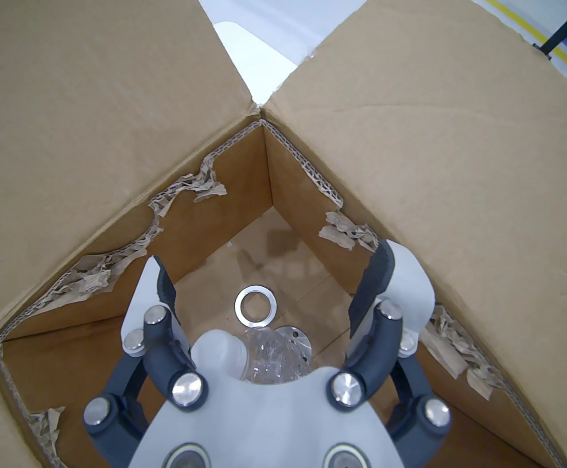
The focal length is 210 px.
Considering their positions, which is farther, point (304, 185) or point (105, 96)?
point (304, 185)

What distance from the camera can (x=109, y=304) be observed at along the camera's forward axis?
7.72 inches

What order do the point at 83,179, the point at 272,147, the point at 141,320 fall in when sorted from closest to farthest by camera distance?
the point at 141,320
the point at 83,179
the point at 272,147

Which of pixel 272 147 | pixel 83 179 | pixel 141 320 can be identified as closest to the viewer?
pixel 141 320

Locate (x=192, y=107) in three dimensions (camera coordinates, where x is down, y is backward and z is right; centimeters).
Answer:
(-7.1, -11.6, -4.7)

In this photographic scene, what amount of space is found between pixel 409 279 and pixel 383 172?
2.34 inches

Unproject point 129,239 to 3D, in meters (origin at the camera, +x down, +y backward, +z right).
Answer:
(0.003, -0.141, -0.098)

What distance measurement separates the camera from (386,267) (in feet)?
0.282

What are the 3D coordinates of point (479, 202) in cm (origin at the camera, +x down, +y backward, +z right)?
(-1.7, -10.3, 10.1)

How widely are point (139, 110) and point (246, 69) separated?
0.333 meters

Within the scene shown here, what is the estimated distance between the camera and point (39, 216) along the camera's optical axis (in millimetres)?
103

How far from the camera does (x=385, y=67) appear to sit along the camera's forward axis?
0.114m

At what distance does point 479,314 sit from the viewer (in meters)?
0.101

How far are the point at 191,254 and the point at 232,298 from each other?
78 millimetres

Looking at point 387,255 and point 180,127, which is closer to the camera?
point 387,255

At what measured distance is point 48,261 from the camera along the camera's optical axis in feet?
0.366

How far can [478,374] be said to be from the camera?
10.8 cm

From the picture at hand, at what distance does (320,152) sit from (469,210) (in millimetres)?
82

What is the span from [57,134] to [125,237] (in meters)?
0.065

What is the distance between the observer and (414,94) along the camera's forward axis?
11.0cm

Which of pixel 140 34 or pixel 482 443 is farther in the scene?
pixel 482 443

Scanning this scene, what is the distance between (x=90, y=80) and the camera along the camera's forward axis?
0.094 meters

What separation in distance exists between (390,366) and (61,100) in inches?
6.89
